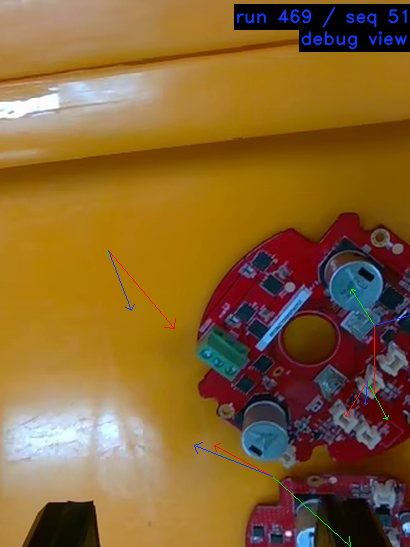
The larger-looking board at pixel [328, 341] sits 0.174 m from the camera.
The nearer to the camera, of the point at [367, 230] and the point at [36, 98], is the point at [36, 98].
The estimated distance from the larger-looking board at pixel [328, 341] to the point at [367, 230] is 0.042 m.
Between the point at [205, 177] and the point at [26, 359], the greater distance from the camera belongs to the point at [26, 359].
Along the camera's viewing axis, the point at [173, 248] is 0.167 m out.
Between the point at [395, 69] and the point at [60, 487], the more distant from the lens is the point at [60, 487].
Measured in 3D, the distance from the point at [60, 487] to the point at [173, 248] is 0.120 m.
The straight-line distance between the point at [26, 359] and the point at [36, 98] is 0.120 m.
